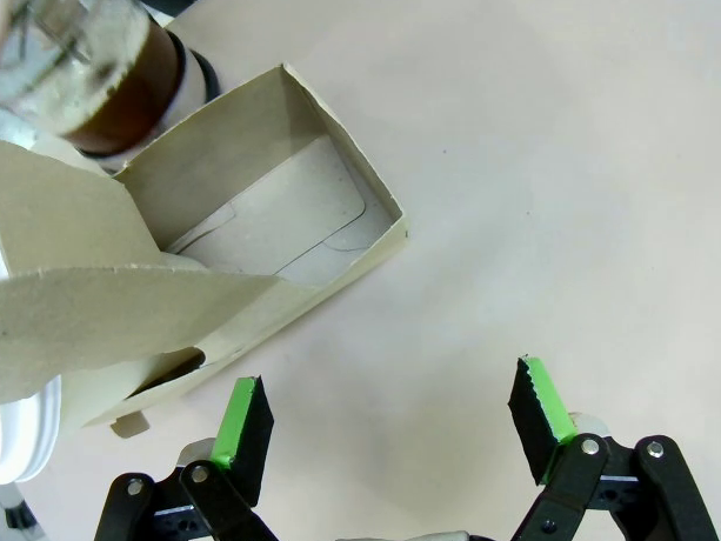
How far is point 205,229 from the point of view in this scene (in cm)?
25.7

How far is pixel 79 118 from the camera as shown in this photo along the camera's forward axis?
0.16m

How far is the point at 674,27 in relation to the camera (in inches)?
8.54

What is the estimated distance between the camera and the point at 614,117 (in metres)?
0.22

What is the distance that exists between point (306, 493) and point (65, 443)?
0.691 feet

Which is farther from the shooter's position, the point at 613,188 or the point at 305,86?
the point at 613,188

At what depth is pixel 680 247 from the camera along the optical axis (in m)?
0.21

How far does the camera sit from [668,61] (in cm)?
21.8

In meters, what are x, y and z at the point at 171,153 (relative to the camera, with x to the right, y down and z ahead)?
(-0.086, -0.053, 0.176)

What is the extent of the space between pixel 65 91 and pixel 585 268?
0.28 meters

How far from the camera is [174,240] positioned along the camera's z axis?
255mm

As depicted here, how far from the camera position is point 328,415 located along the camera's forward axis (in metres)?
0.24

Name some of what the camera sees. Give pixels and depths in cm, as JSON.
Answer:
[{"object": "dark drink", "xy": [120, 84], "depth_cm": 16.3}, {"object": "carrier", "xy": [260, 221], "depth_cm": 25.2}]

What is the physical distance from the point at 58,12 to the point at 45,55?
1.9 cm

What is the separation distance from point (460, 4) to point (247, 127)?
17.1 centimetres

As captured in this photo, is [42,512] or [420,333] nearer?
[420,333]

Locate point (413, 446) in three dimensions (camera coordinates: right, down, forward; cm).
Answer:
(3.0, 10.1, 23.0)

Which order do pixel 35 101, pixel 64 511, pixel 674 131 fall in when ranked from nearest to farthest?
pixel 35 101, pixel 674 131, pixel 64 511
